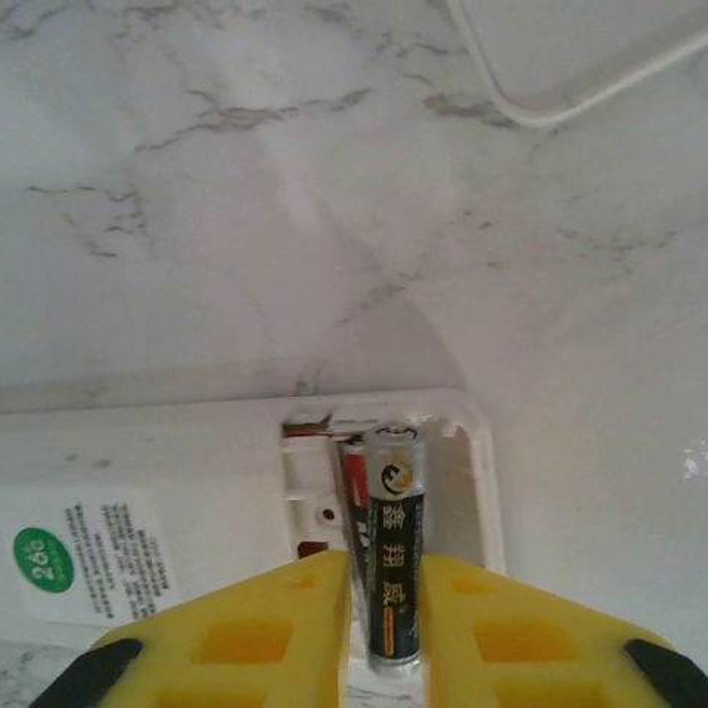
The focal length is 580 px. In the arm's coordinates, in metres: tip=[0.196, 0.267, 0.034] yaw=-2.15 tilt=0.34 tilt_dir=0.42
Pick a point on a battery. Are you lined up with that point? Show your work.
Battery: at (393, 531)
Where the gripper would land: (393, 566)
Gap right in the image ≈ -0.001 m
Gap up in the image ≈ 0.007 m
Image right, in the arm's axes = (cos(yaw), sin(yaw)) = (cos(-2.15), sin(-2.15)) = (-0.547, -0.837)
Image up, in the arm's axes = (-sin(yaw), cos(yaw)) = (0.837, -0.547)
Move = gap right * image right + gap up * image up = -0.001 * (-0.547, -0.837) + 0.007 * (0.837, -0.547) = (0.006, -0.003) m
Target = tip + move = (0.196, 0.267) + (0.006, -0.003) = (0.202, 0.264) m
Length of the move = sqrt(0.006^2 + (-0.003)^2) = 0.007 m
Lined up (within 0.02 m)? 0.007 < 0.02, so yes
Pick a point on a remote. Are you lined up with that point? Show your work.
Remote: at (132, 494)
Where the gripper would land: (393, 566)
Gap right in the image ≈ -0.052 m
Gap up in the image ≈ 0.006 m
Image right, in the arm's axes = (cos(yaw), sin(yaw)) = (cos(-2.15), sin(-2.15)) = (-0.547, -0.837)
Image up, in the arm's axes = (-sin(yaw), cos(yaw)) = (0.837, -0.547)
Move = gap right * image right + gap up * image up = -0.052 * (-0.547, -0.837) + 0.006 * (0.837, -0.547) = (0.033, 0.040) m
Target = tip + move = (0.196, 0.267) + (0.033, 0.040) = (0.229, 0.307) m
Length of the move = sqrt(0.033^2 + 0.040^2) = 0.052 m
Lined up (within 0.02 m)? 0.052 >= 0.02, so no
